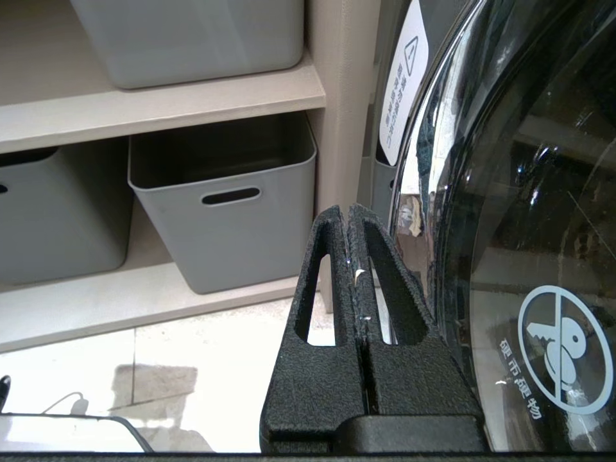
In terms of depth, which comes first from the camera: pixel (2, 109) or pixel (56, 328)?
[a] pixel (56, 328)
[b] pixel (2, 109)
[b]
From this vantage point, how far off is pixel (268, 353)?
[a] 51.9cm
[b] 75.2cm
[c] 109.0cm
[b]
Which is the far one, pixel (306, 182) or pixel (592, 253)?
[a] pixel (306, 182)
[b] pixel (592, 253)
[a]
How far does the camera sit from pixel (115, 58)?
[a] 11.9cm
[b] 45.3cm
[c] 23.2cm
[b]
